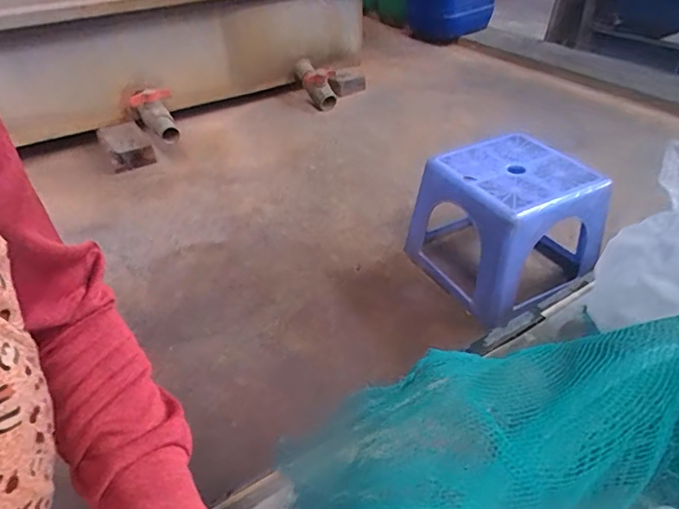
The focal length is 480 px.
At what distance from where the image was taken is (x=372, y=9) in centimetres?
218.4

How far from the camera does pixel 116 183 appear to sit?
122.3cm

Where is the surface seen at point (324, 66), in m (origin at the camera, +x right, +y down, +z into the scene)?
(-0.046, -0.570, 1.471)

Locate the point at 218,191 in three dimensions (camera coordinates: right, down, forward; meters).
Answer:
(-0.287, -0.151, 1.153)

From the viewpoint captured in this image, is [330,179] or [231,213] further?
[330,179]

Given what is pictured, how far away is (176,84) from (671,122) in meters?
1.491

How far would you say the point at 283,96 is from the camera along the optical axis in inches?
63.05

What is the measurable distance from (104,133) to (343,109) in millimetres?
692

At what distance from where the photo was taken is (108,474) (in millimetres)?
263

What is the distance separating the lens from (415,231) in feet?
2.987

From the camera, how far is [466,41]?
79.58 inches

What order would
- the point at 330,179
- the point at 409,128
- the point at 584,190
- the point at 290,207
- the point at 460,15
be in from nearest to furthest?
the point at 584,190 → the point at 290,207 → the point at 330,179 → the point at 409,128 → the point at 460,15

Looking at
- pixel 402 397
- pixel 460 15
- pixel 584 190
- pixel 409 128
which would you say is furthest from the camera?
pixel 460 15

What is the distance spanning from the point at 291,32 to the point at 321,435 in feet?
4.567

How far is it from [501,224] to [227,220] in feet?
2.040

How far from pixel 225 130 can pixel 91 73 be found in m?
0.398

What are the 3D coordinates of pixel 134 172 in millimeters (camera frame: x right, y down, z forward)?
(-541, -215, 1279)

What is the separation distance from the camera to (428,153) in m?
1.388

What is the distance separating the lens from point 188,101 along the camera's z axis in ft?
5.163

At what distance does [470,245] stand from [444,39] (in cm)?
145.4

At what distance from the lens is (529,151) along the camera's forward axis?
2.778ft

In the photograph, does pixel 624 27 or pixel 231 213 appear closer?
pixel 231 213

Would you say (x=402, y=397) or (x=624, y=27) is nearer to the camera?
(x=402, y=397)
